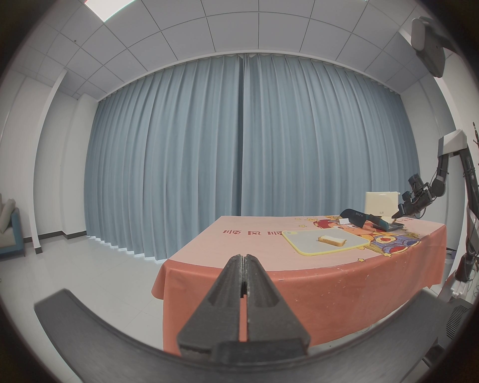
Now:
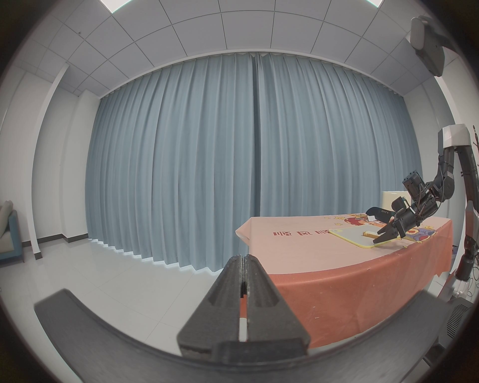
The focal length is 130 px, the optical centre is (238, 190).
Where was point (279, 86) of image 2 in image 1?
[264, 86]
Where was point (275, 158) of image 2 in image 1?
[258, 158]
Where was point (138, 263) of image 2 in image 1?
[130, 258]
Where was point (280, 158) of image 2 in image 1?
[263, 159]
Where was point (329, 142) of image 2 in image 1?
[315, 142]
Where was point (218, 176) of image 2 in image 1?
[203, 176]
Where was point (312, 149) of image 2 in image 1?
[296, 149]
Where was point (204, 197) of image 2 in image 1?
[190, 197]
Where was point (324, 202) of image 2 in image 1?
[308, 203]
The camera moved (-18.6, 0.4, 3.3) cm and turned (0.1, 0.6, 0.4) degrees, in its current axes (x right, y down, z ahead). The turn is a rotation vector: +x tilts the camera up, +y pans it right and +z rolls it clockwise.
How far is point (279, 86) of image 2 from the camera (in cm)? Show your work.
Same point in image 1: (264, 86)
Lens distortion: too large to triangulate
Depth by eye: about 121.8 cm
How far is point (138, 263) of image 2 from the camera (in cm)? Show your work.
Same point in image 1: (130, 258)
Lens distortion: too large to triangulate
Depth by eye: about 118.3 cm
